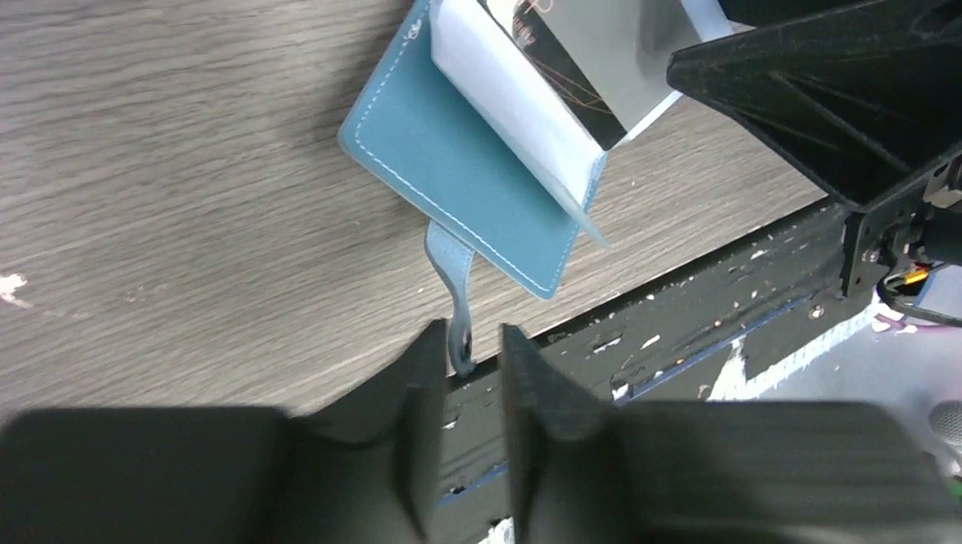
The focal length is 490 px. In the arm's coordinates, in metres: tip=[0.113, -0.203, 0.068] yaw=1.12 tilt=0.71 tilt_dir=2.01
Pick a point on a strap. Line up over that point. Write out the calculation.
Strap: at (449, 254)
Going straight down, the gripper lands at: (404, 277)
Gap right in the picture ≈ 0.007 m
Gap up in the picture ≈ 0.017 m
Picture right, in the arm's axes = (cos(yaw), sin(yaw)) = (cos(1.12), sin(1.12)) = (0.436, 0.900)
Picture up, in the arm's axes = (-sin(yaw), cos(yaw)) = (-0.900, 0.436)
Move = gap right · picture right + gap up · picture up = 0.007 · (0.436, 0.900) + 0.017 · (-0.900, 0.436) = (-0.012, 0.014) m
Target = tip + move = (0.113, -0.203) + (-0.012, 0.014) = (0.101, -0.189) m
Length of the move = √((-0.012)² + 0.014²) = 0.018 m
Lined up before the move (within 0.02 m)? 0.018 < 0.02, so yes
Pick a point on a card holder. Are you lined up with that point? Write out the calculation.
Card holder: at (415, 135)
Going straight down, the gripper lands at: (404, 277)
Gap right in the picture ≈ -0.002 m
Gap up in the picture ≈ 0.057 m
Picture right, in the arm's axes = (cos(yaw), sin(yaw)) = (cos(1.12), sin(1.12)) = (0.436, 0.900)
Picture up, in the arm's axes = (-sin(yaw), cos(yaw)) = (-0.900, 0.436)
Move = gap right · picture right + gap up · picture up = -0.002 · (0.436, 0.900) + 0.057 · (-0.900, 0.436) = (-0.052, 0.023) m
Target = tip + move = (0.113, -0.203) + (-0.052, 0.023) = (0.061, -0.180) m
Length of the move = √((-0.052)² + 0.023²) = 0.057 m
Lined up (within 0.02 m)? 0.057 ≥ 0.02, so no
